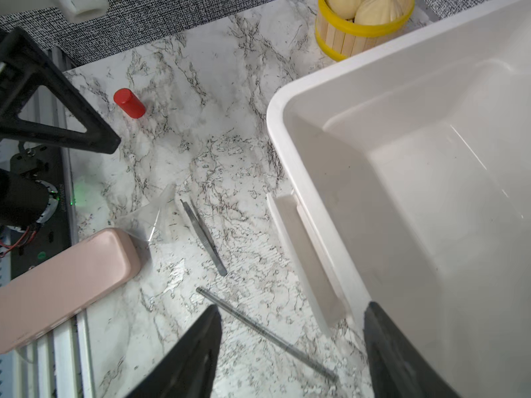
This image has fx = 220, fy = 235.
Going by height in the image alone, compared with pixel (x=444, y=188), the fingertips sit lower.
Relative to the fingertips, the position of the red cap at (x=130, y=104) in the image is higher.
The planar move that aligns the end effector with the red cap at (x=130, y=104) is 25.0 cm to the left and 4.3 cm up.
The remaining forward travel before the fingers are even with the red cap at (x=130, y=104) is 32.0 cm.
